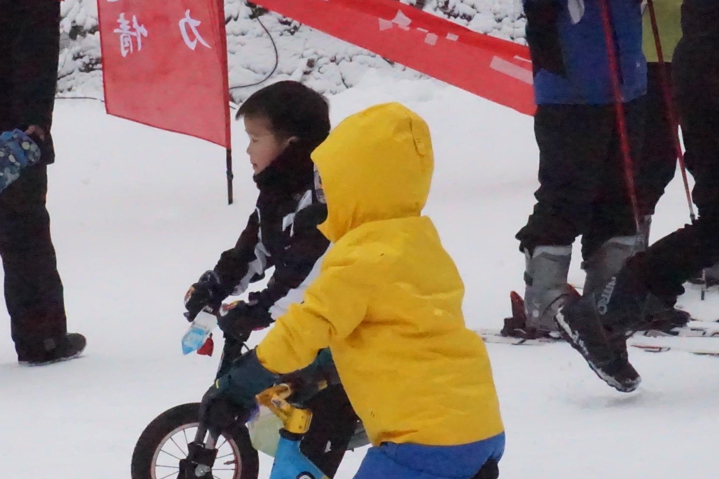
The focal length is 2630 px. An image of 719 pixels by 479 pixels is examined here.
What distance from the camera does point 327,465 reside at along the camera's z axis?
578 centimetres

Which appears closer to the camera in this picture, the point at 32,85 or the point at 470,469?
the point at 470,469

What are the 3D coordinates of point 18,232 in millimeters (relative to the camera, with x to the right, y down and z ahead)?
(-1238, -25, 9514)

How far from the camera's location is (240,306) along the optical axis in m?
5.06

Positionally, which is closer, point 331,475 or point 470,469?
point 470,469

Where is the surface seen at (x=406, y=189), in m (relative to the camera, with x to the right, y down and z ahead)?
(0.08, -0.09, 4.49)

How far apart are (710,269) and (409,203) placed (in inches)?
252

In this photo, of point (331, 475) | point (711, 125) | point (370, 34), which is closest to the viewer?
point (331, 475)

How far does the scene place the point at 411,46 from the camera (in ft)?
47.5

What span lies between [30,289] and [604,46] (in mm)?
2305

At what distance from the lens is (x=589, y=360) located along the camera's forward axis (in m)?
7.88

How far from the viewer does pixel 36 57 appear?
9312 mm

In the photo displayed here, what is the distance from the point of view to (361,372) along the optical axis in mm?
4453

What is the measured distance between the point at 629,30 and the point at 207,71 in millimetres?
5452

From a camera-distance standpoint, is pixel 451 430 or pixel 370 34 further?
pixel 370 34

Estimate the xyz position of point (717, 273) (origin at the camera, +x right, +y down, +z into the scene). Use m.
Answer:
(1.45, 0.14, 10.73)

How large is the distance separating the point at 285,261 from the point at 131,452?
150 cm

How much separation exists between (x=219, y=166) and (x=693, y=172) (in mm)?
8226

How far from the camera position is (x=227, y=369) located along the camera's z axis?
16.9 feet

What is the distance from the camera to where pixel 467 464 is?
14.3 ft

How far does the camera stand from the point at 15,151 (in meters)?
9.15

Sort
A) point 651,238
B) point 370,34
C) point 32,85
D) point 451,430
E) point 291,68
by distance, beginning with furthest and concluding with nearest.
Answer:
1. point 291,68
2. point 370,34
3. point 651,238
4. point 32,85
5. point 451,430

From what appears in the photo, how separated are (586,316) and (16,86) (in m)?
2.53
